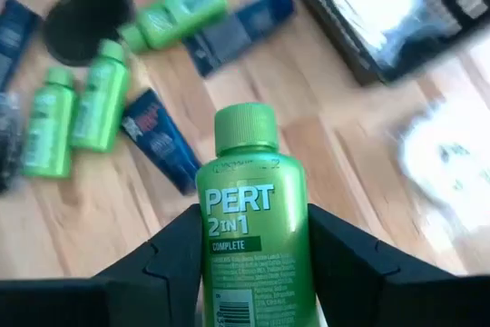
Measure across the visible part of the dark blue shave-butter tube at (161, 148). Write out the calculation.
True span ≈ 3.3 cm
Opposite edges: (150, 159), (179, 131)
Span in pixels = √((179 - 150)² + (159 - 131)²) = 40 px
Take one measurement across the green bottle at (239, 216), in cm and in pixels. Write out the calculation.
True span ≈ 3.2 cm
Opposite edges: (203, 219), (306, 213)
Span in pixels = √((306 - 203)² + (219 - 213)²) = 103 px
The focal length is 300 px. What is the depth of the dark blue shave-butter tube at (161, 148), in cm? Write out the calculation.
Distance = focal length · true span / span in pixels = 300 · 3.3 / 40 = 24.8 cm
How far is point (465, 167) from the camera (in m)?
0.23
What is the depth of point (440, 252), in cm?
24.1
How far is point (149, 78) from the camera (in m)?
0.27
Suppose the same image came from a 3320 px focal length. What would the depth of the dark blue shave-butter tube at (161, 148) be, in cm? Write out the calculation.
Distance = focal length · true span / span in pixels = 3320 · 3.3 / 40 = 273.9 cm
